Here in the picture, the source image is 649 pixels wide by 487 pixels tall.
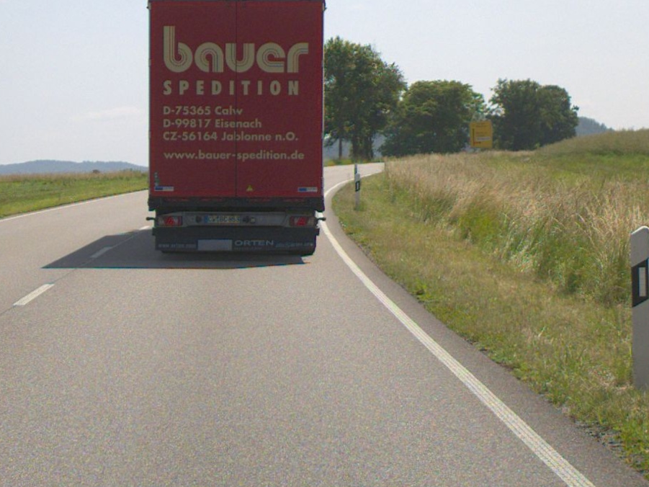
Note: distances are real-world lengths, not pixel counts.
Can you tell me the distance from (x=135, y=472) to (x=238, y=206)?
26.6 metres

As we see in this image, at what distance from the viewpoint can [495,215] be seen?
45.1 meters

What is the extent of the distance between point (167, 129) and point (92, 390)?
18948mm

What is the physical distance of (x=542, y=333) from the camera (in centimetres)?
2107

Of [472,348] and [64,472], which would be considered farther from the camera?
[472,348]

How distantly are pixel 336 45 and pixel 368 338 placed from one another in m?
14.8

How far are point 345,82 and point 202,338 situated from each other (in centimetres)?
1467

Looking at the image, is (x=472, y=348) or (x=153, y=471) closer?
(x=153, y=471)

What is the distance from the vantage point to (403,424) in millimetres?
14262

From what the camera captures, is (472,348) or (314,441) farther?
(472,348)

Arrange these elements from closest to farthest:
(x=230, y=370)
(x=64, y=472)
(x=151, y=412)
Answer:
(x=64, y=472), (x=151, y=412), (x=230, y=370)

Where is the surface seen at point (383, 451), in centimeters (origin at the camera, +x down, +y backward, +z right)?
(107, -1286, 31)

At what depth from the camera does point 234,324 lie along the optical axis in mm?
22342

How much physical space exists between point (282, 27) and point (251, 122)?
56.0 inches

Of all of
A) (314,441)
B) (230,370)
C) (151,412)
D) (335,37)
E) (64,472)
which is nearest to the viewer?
(64,472)

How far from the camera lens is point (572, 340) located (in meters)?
19.7

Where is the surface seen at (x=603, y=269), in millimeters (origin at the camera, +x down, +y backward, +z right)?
(301, -28669, 3209)

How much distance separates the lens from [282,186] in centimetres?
3505

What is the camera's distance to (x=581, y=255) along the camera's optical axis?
31.6m

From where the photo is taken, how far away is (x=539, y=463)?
1249 centimetres

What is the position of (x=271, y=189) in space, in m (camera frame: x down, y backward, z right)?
(-0.75, -35.06, -0.76)

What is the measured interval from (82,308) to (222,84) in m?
11.2

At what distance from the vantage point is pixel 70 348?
19.3 m
